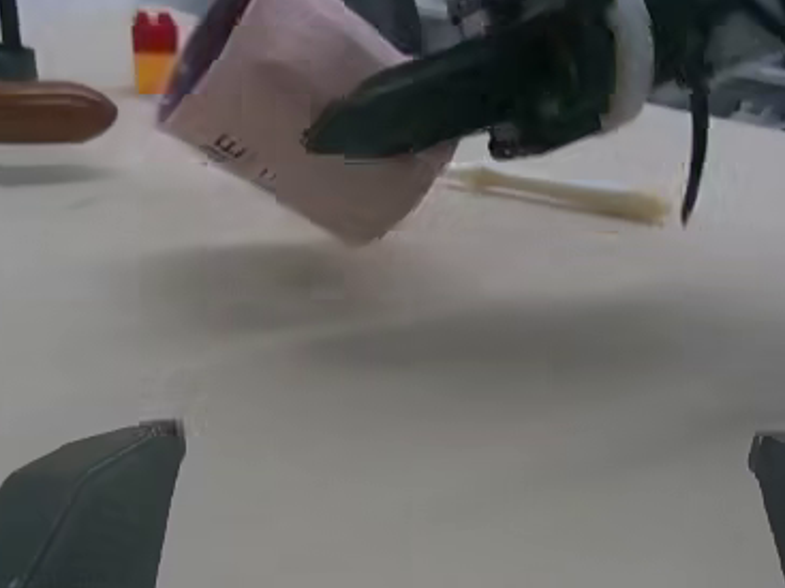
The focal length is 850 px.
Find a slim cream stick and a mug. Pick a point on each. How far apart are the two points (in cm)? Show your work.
Slim cream stick: at (561, 197), depth ≈ 50.5 cm
Mug: at (302, 122), depth ≈ 32.1 cm
Offset in the image plane ≈ 13.2 cm
Depth offset = 50.5 − 32.1 = 18.4 cm
Straight-line distance = √(offset in the image plane² + depth offset²) = √(13.2² + 18.4²) = 22.6 cm
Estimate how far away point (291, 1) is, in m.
0.306
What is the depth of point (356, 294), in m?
0.353
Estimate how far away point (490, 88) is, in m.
0.310
